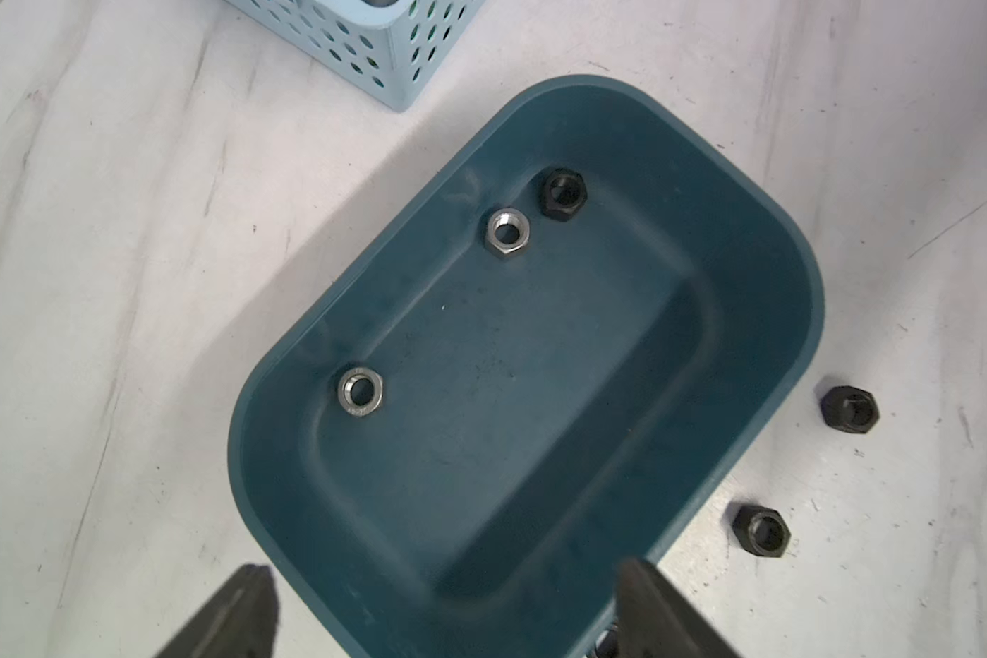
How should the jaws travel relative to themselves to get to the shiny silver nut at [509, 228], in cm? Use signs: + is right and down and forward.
[+4.8, -0.6, +19.3]
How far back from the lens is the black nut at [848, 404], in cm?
24.6
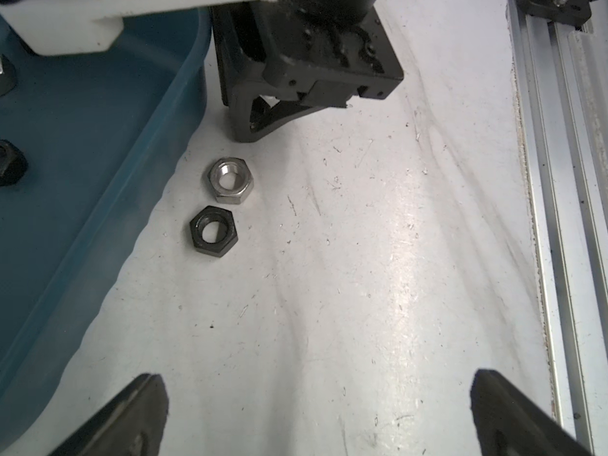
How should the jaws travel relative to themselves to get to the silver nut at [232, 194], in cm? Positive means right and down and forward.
[-4.1, -0.4, +10.7]
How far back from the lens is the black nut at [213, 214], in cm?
18.2
